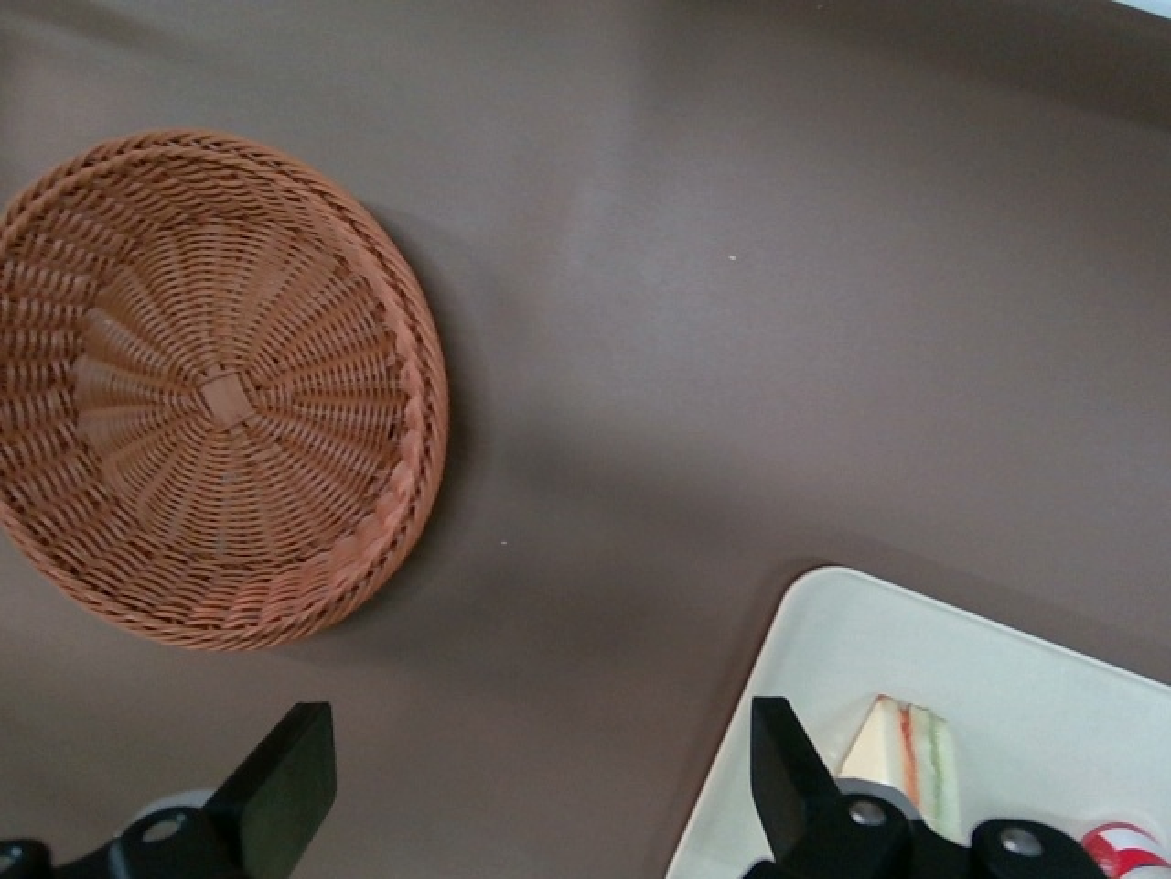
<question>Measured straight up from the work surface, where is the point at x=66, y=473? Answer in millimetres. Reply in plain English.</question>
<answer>The point at x=66, y=473 is 23 millimeters above the work surface.</answer>
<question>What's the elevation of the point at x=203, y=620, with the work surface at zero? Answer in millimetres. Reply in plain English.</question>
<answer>Measured up from the work surface, the point at x=203, y=620 is at 45 millimeters.</answer>
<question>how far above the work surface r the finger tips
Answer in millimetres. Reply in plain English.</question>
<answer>The fingertips are 278 millimeters off the work surface.</answer>
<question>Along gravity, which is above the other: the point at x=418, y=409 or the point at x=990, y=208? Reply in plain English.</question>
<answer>Of the point at x=418, y=409 and the point at x=990, y=208, the point at x=418, y=409 is higher.</answer>
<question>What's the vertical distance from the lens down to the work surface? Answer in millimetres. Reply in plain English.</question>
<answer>The lens's height over the work surface is 431 millimeters.</answer>
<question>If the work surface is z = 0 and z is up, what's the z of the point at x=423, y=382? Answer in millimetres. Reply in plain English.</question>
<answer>Measured up from the work surface, the point at x=423, y=382 is at 53 millimeters.</answer>
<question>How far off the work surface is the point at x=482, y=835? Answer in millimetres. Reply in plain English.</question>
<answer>The point at x=482, y=835 is 0 millimeters above the work surface.</answer>
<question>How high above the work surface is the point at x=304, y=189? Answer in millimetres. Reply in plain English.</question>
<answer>Measured up from the work surface, the point at x=304, y=189 is at 58 millimeters.</answer>
